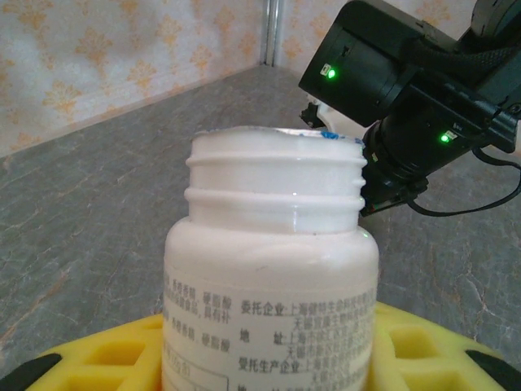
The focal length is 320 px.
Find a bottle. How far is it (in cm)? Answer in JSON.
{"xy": [270, 270], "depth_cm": 5.2}
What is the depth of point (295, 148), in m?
0.055
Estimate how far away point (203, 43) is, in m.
0.652
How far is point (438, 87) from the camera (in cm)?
18.8
